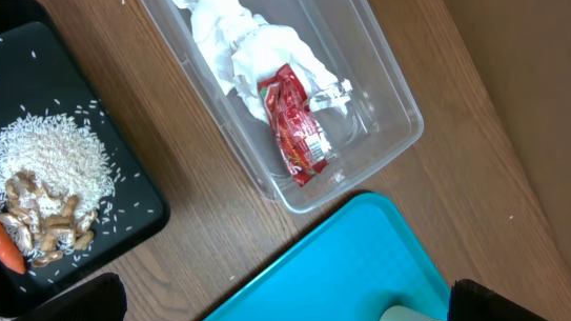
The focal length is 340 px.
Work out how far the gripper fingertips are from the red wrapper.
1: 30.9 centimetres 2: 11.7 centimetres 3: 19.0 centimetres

1

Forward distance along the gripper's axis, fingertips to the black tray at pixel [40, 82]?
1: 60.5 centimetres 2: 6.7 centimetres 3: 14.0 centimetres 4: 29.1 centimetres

4

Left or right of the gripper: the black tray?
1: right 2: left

2

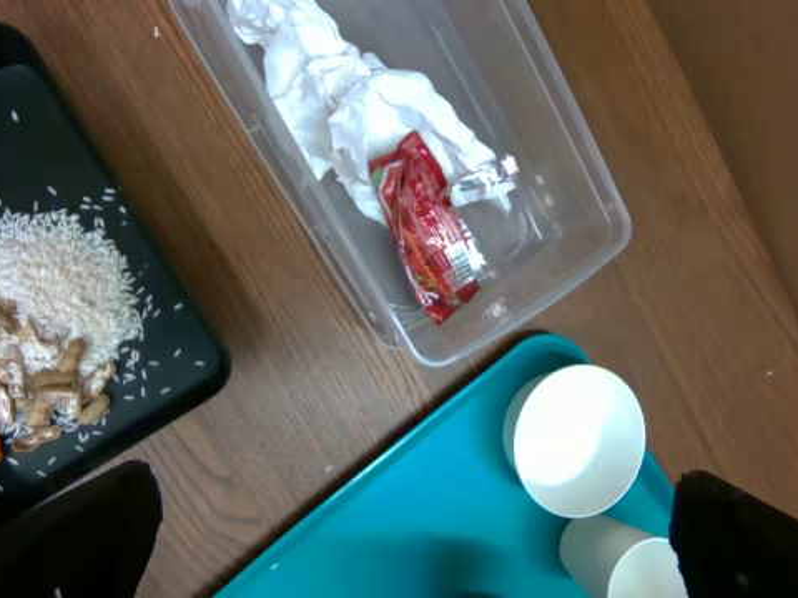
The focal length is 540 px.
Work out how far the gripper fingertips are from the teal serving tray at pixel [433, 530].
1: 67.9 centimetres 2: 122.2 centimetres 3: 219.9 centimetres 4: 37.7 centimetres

4

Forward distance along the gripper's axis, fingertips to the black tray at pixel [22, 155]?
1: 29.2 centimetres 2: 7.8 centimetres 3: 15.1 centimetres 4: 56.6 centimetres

1

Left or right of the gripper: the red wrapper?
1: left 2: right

2

